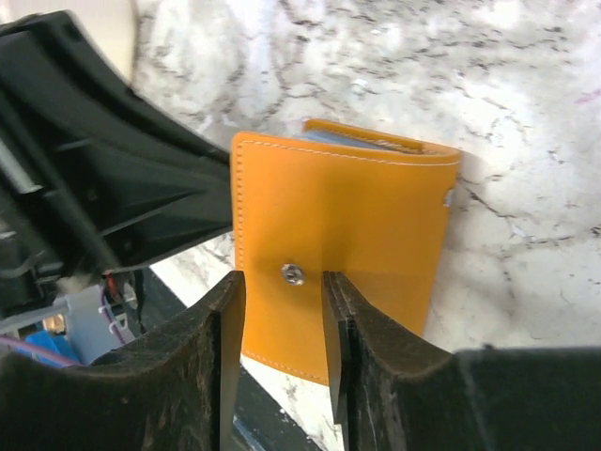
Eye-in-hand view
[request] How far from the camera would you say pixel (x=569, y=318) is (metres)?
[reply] Pixel (x=569, y=318) sits about 0.128 metres away.
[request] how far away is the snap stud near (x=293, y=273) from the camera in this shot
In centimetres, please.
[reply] The depth is 15.8 centimetres.
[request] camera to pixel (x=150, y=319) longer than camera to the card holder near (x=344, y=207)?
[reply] Yes
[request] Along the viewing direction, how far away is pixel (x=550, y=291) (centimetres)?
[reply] Looks like 13.0 centimetres.
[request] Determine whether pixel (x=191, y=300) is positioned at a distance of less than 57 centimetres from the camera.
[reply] Yes
